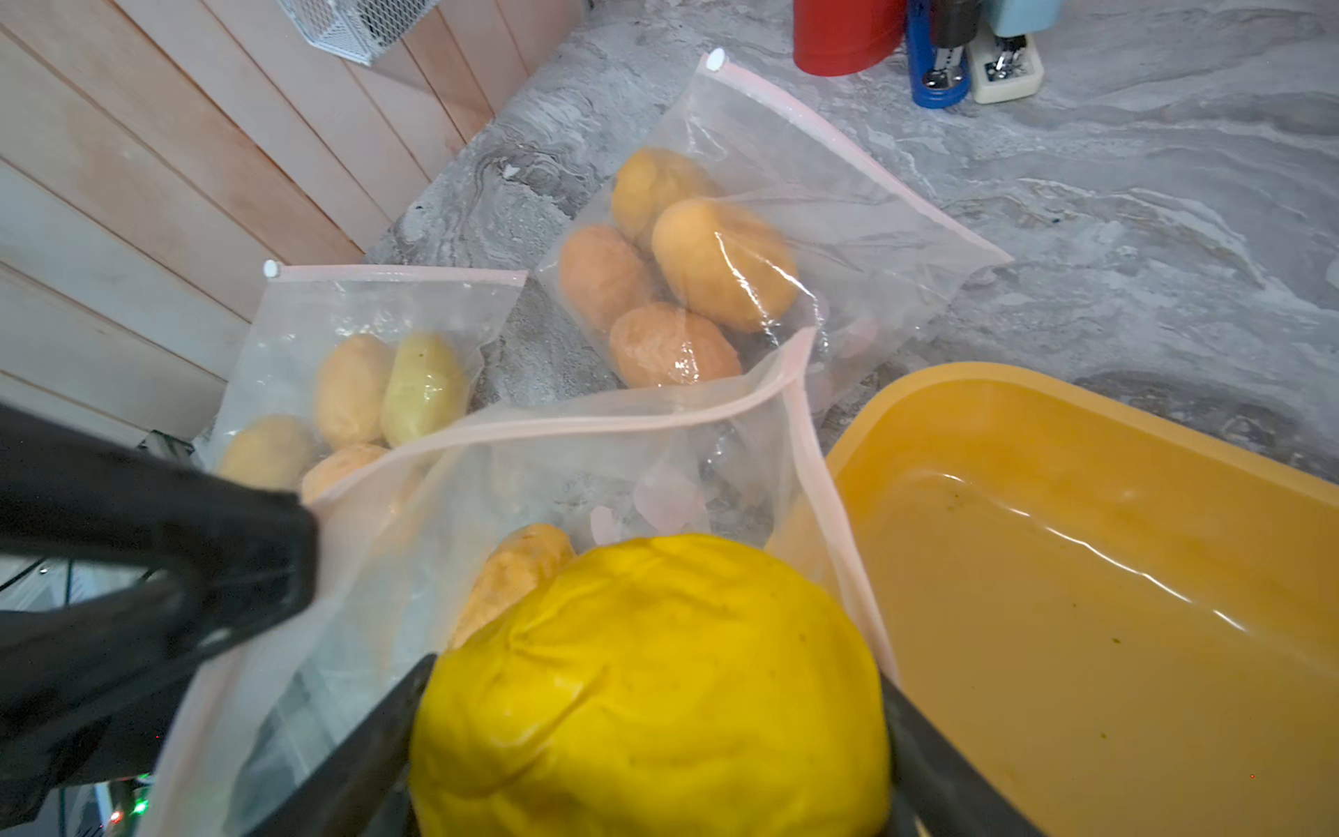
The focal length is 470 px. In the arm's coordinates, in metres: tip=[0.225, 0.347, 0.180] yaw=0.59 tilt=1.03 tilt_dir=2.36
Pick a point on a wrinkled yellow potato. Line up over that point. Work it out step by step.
Wrinkled yellow potato: pixel (653, 636)
Going straight down, the gripper lands at: (645, 679)
Gap right in the picture ≈ 0.012 m
Gap up in the picture ≈ 0.004 m
Picture right, in the arm's axes = (cos(yaw), sin(yaw)) = (cos(0.59), sin(0.59)) = (0.831, 0.556)
Picture up, in the arm's axes = (-sin(yaw), cos(yaw)) = (-0.556, 0.831)
Move = gap right * picture right + gap up * picture up = 0.012 * (0.831, 0.556) + 0.004 * (-0.556, 0.831) = (0.008, 0.010) m
Goal = tip + move = (0.225, 0.347) + (0.008, 0.010) = (0.233, 0.357) m
Distance to move = sqrt(0.008^2 + 0.010^2) = 0.013 m
Already lined up (within 0.02 m)? 0.013 < 0.02, so yes
